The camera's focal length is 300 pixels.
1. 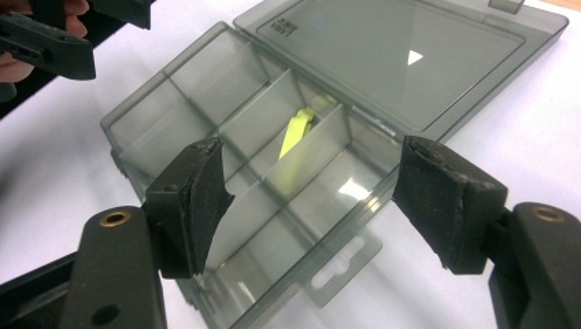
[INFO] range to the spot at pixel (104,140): 29.0 cm
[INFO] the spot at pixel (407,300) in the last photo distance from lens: 15.4 cm
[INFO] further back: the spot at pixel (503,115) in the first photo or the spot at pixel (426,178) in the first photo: the spot at pixel (503,115) in the first photo
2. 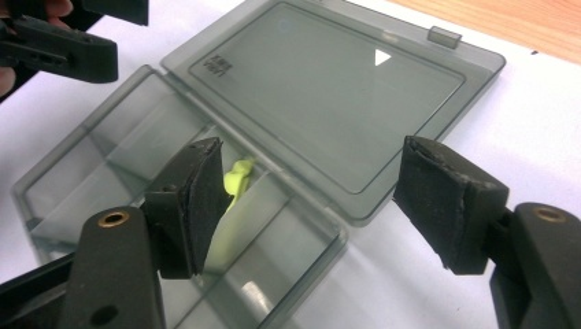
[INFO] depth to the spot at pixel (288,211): 18.5 cm
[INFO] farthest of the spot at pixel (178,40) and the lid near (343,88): the spot at pixel (178,40)
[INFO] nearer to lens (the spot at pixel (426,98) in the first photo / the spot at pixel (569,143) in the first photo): the spot at pixel (569,143) in the first photo
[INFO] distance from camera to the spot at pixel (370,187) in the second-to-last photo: 18.7 cm
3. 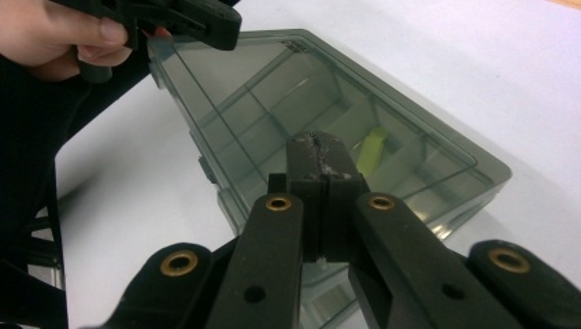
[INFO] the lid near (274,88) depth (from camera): 27.6 cm
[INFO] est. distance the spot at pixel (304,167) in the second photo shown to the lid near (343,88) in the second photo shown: 6.6 cm
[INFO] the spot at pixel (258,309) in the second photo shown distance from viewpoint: 16.6 cm
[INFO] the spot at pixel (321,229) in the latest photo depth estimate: 8.7 cm
